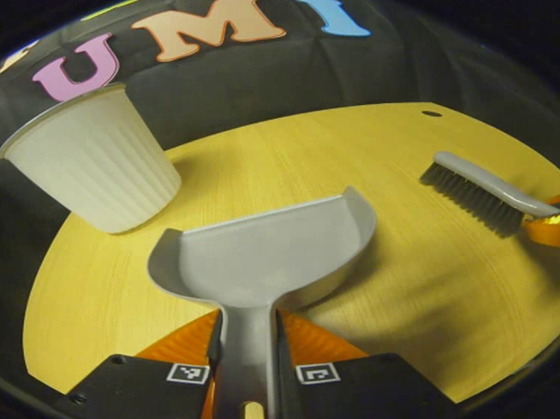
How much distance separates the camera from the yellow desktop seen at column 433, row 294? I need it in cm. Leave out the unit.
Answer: 14.7
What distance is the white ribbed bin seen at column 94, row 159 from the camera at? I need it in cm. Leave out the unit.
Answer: 20.3
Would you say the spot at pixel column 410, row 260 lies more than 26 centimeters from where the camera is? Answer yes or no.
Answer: No.
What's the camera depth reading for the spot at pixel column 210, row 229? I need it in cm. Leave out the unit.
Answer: 24.0
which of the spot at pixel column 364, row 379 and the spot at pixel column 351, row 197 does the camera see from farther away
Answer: spot at pixel column 351, row 197
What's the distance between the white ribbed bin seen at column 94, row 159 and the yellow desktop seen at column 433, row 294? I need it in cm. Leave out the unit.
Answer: 36.0
